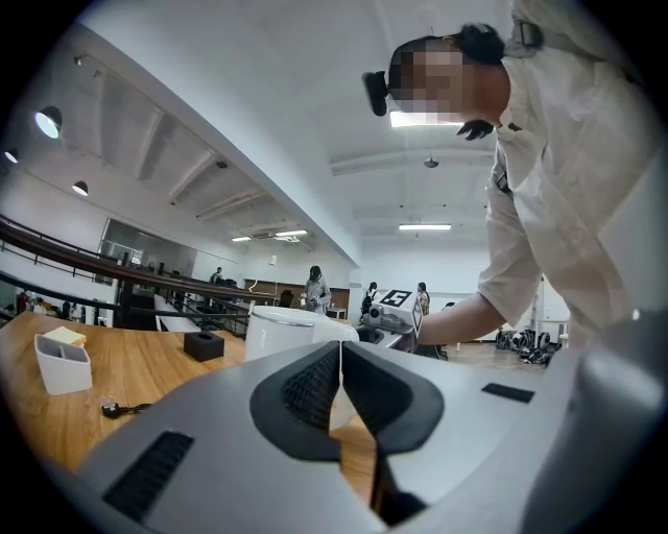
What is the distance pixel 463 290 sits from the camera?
4.042m

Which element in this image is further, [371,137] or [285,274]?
[285,274]

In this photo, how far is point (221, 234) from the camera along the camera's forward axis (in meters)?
5.842

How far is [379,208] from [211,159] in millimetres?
4267

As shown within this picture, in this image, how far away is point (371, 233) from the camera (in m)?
5.115

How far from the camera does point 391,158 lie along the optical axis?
248.3 cm

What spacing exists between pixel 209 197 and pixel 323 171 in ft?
14.016

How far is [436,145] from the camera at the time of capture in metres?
2.060

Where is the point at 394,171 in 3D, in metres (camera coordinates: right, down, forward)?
(1.113, -1.876, 2.715)

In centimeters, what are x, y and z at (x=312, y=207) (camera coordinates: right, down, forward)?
(-38.0, -93.6, 234.4)

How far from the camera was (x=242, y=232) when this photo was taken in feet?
20.064

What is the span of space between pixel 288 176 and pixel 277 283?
5088 mm

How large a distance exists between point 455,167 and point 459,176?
0.289 meters

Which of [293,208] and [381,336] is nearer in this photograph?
[381,336]

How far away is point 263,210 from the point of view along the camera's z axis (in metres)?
4.645

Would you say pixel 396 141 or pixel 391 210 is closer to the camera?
pixel 396 141

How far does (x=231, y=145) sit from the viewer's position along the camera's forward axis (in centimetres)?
102.3
